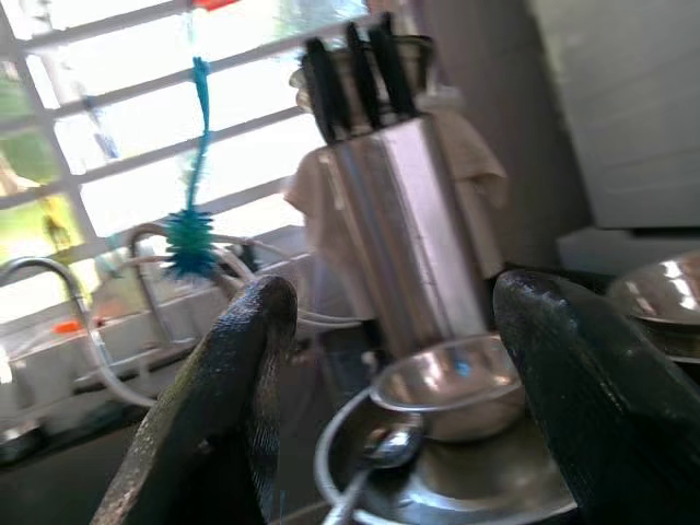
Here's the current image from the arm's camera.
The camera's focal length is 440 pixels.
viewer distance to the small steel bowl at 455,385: 31.4 cm
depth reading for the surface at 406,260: 39.0 cm
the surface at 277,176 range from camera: 69.9 cm
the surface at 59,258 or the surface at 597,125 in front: the surface at 597,125
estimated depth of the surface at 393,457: 27.5 cm
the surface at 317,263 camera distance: 65.2 cm
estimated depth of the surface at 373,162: 38.3 cm
